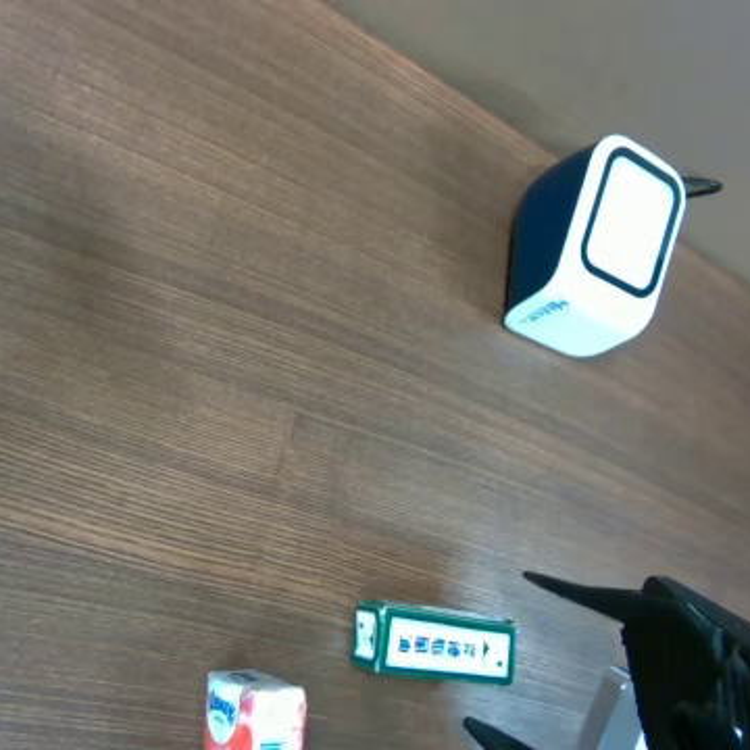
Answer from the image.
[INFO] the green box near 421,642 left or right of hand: right
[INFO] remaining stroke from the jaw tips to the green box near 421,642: 18.2 centimeters
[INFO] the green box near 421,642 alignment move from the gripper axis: right: 6.6 centimeters / down: 20.4 centimeters
